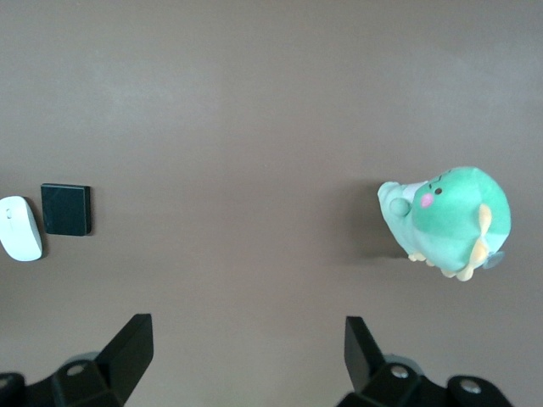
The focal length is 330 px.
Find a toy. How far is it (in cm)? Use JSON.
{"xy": [448, 219], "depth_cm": 36.3}
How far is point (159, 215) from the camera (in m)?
0.551
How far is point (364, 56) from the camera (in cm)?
49.4
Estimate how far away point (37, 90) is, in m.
0.518
